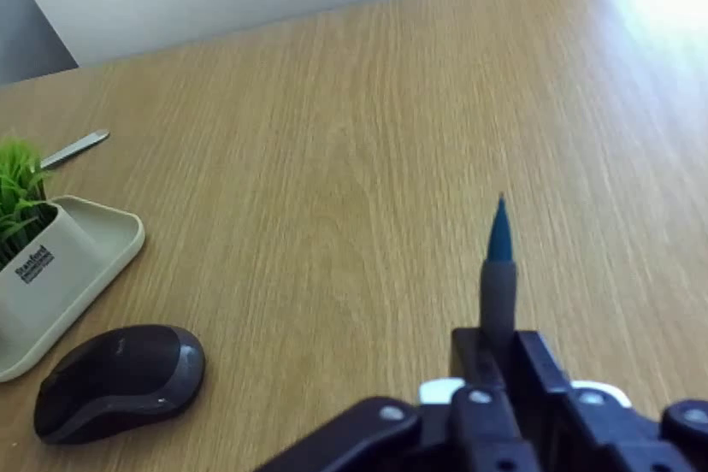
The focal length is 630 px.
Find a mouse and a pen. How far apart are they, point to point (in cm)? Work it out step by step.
Mouse: pixel (120, 380), depth: about 31.8 cm
Pen: pixel (498, 289), depth: about 15.6 cm
Difference in the image plane: about 17.0 cm
Depth difference = 31.8 - 15.6 = 16.2 cm
Distance = sqrt(difference in the image plane^2 + depth difference^2) = sqrt(17.0^2 + 16.2^2) = 23.5 cm
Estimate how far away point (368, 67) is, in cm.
48.7
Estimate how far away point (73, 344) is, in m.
0.38
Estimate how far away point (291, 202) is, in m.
0.41
